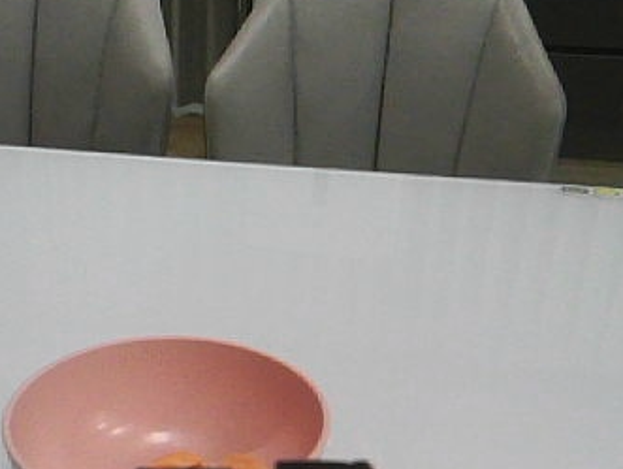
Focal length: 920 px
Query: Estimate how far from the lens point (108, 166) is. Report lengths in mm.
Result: Estimated at 895 millimetres.
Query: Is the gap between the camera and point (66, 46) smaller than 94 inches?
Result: yep
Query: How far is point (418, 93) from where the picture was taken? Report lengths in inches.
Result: I'd estimate 52.2 inches.
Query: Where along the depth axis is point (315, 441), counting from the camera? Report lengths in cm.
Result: Point (315, 441) sits about 39.6 centimetres away.
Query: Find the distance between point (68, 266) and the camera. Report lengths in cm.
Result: Estimated at 66.2 centimetres.
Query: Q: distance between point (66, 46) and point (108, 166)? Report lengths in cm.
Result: I'd say 55.0 centimetres.
